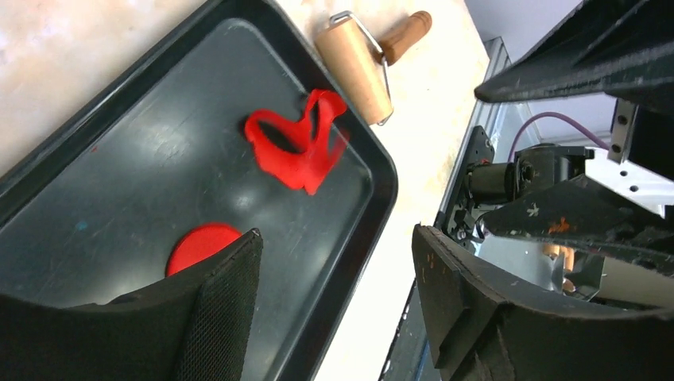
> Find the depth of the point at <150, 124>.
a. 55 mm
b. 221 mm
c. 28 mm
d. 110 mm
b. 221 mm
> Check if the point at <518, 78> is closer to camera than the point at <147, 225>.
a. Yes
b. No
a. Yes
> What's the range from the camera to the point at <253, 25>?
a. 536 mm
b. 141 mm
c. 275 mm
c. 275 mm
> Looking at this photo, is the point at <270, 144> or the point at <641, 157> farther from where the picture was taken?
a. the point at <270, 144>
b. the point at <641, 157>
a. the point at <270, 144>
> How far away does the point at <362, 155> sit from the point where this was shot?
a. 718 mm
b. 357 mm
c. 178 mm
b. 357 mm
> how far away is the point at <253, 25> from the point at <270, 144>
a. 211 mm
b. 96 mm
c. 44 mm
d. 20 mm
b. 96 mm
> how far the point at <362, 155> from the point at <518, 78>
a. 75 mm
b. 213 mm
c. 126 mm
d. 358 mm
b. 213 mm
